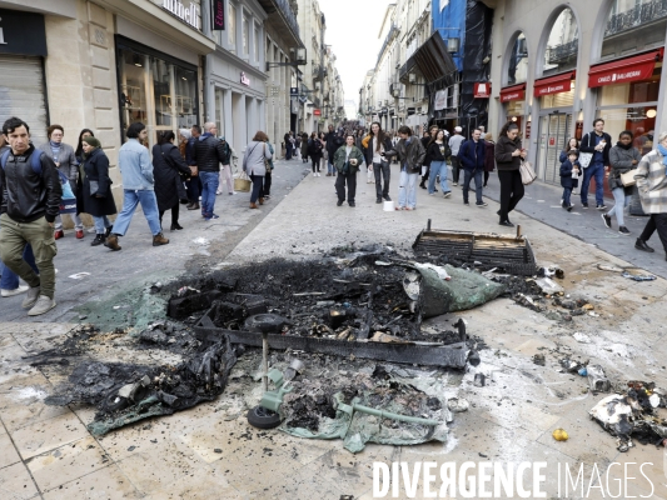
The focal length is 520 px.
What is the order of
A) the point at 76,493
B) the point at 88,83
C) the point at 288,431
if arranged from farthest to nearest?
the point at 88,83 > the point at 288,431 > the point at 76,493

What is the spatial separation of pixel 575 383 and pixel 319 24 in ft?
224

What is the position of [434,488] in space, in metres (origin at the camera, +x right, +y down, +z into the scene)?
(0.51, 1.21, 2.62)

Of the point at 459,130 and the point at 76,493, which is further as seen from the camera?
the point at 459,130

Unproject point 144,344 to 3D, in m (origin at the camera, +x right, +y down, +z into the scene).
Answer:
(-1.58, 0.79, 4.27)

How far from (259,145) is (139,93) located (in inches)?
128

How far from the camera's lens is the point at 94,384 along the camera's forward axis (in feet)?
11.4

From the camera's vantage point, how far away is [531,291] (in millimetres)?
5667

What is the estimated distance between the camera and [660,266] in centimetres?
682

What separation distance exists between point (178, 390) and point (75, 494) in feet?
3.26

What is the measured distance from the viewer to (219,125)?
1867 centimetres

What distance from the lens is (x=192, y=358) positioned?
3.87m

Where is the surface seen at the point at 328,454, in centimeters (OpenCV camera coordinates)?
(-3, 114, 287)

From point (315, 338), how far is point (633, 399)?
2.19 metres

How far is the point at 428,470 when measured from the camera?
2.75 metres

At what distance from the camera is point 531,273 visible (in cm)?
622

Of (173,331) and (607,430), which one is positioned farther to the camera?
(173,331)

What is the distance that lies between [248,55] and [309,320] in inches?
839

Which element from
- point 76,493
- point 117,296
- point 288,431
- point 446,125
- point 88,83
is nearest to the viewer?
point 76,493

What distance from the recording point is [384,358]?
3901 mm

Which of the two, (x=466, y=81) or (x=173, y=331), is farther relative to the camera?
(x=466, y=81)

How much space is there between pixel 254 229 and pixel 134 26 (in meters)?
5.75

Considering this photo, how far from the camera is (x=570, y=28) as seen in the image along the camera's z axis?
16.1 meters
